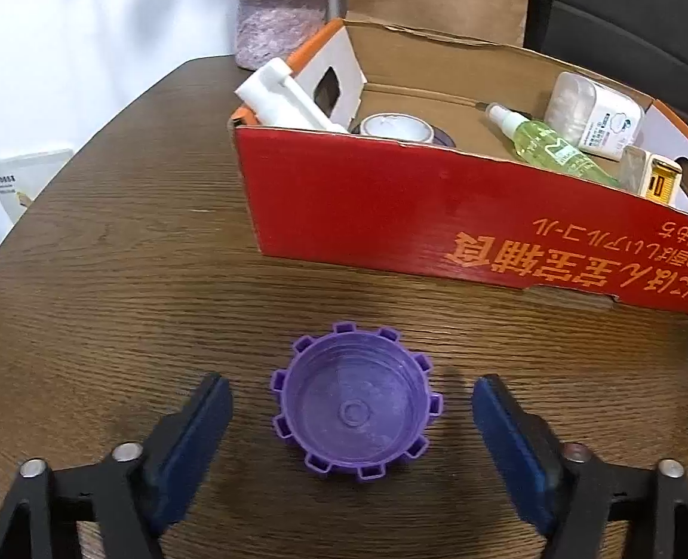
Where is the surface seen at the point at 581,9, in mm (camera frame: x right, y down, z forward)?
(237, -271, 234)

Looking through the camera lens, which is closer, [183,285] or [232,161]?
[183,285]

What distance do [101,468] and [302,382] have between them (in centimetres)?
7.0

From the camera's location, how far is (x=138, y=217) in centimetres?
19.3

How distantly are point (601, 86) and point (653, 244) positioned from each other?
19.2 centimetres

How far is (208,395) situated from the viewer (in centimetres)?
9.3

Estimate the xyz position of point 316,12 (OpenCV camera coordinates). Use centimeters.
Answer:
(-3.1, -28.1, 31.4)

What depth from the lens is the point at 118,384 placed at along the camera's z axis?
12.8cm

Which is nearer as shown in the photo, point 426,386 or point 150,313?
point 426,386

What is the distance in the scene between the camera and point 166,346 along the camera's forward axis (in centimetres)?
14.1

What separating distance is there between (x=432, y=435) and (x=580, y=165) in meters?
0.19

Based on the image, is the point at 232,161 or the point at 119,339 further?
the point at 232,161

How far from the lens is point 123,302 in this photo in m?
0.15

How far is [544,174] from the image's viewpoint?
0.11m

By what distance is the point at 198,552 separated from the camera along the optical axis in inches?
3.55

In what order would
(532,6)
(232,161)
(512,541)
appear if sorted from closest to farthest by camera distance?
(512,541) < (232,161) < (532,6)

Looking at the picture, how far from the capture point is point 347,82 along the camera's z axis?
0.25 meters

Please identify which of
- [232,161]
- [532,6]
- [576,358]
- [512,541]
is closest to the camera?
[512,541]

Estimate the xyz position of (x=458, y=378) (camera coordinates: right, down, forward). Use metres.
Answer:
(0.044, 0.039, 0.135)

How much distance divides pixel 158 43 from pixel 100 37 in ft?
0.40

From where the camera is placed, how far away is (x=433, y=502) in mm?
105

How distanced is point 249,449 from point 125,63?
595 mm

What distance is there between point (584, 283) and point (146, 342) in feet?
0.67
